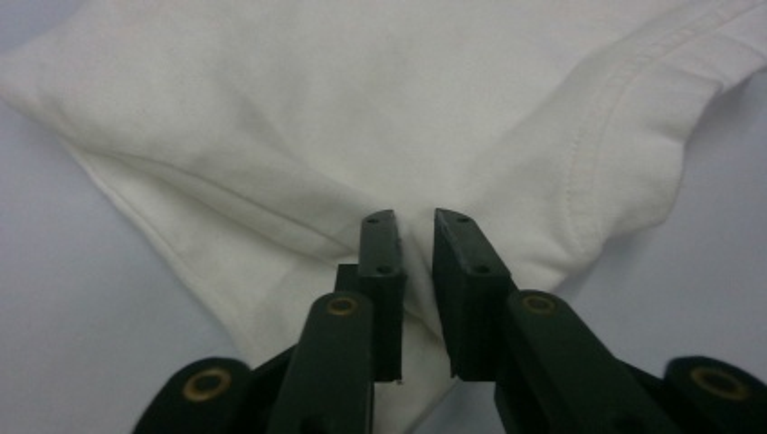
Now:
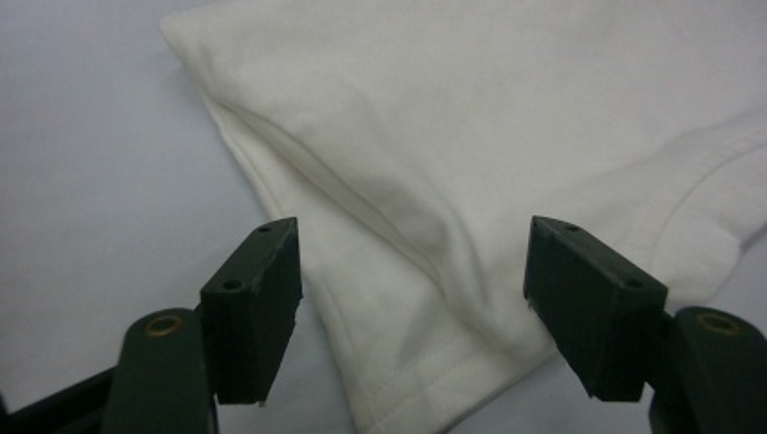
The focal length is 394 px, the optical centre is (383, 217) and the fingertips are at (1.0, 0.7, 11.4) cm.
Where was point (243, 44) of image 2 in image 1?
[91, 77]
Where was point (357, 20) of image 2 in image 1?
[220, 12]
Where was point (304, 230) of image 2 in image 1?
[209, 269]
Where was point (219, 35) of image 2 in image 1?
[62, 78]
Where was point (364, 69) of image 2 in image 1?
[239, 68]
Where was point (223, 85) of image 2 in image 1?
[88, 134]
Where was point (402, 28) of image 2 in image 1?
[274, 9]
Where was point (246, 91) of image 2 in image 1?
[115, 133]
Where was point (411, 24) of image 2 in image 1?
[284, 2]
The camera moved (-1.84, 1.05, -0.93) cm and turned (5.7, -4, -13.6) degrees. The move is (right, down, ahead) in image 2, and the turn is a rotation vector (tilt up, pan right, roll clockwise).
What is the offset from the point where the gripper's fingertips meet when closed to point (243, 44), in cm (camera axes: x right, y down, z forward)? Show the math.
Same point in image 1: (91, 77)
Lens distortion: small
Without the rotation = (91, 77) rotated by (-5.7, 4, 13.6) degrees = (173, 69)
Parallax in x = 173 − 243 = -70 px
Pixels from centre = 173 − 383 = -210 px
Depth = (focal length × move right − pixels from centre × move ahead) / parallax = (394 × (-1.84) − (-210) × (-0.93)) / (-70) = (-724.96 − 195.3) / (-70) = -920.26 / (-70) = 13.1 cm
Right of the camera = (x − centre x) × depth / focal length = (243 − 383) × 13.1 / 394 = -4.7 cm
Down from the camera = (y − centre y) × depth / focal length = (44 − 217) × 13.1 / 394 = -5.8 cm
From the fingertips = (right, down, depth) − fingertips = (-4.7, -5.8, 13.1) − (1.0, 0.7, 11.4) = (-5.7, -6.5, 1.7) cm
Between the fingers? no
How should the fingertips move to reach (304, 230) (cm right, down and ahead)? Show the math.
Same point in image 1: (209, 269)
Lens distortion: small
Without the rotation = (209, 269) rotated by (-5.7, 4, 13.6) degrees = (227, 268)
Parallax in x = 227 − 304 = -77 px
Pixels from centre = 227 − 383 = -156 px
Depth = (focal length × move right − pixels from centre × move ahead) / parallax = (394 × (-1.84) − (-156) × (-0.93)) / (-77) = (-724.96 − 145.08) / (-77) = -870.04 / (-77) = 11.3 cm
Right of the camera = (x − centre x) × depth / focal length = (304 − 383) × 11.3 / 394 = -2.3 cm
Down from the camera = (y − centre y) × depth / focal length = (230 − 217) × 11.3 / 394 = 0.4 cm
From the fingertips = (right, down, depth) − fingertips = (-2.3, 0.4, 11.3) − (1.0, 0.7, 11.4) = (-3.3, -0.3, -0.1) cm
Between the fingers? maybe
